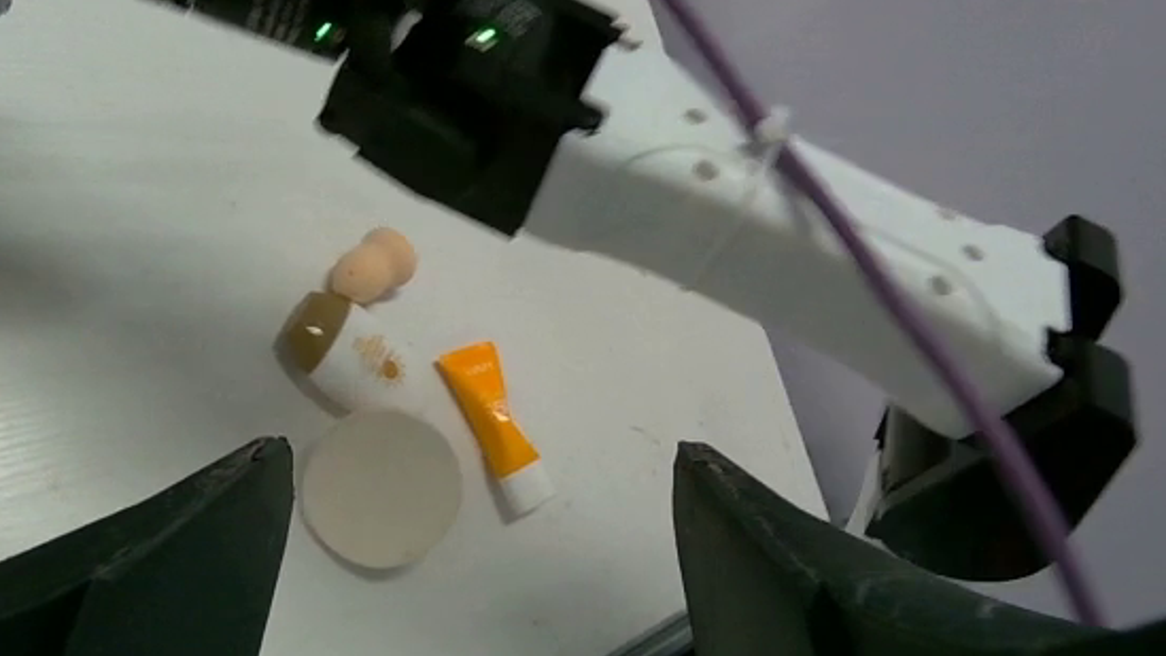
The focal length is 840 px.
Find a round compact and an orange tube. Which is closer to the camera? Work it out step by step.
Round compact: pixel (381, 476), depth ≈ 45.7 cm
Orange tube: pixel (470, 370), depth ≈ 55.0 cm
Comparison: 45.7 < 55.0
Closer to the camera: round compact
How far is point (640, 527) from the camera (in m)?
0.64
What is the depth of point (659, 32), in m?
0.87
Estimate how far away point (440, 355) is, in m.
0.55
